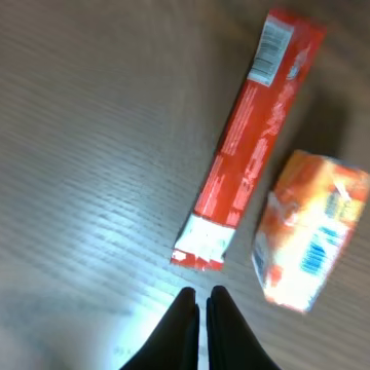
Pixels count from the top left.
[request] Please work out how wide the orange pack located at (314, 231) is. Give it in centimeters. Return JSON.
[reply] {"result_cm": 4.7}
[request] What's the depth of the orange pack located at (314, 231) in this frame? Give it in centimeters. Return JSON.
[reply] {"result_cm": 15.6}
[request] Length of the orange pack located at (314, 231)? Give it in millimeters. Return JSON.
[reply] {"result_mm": 76}
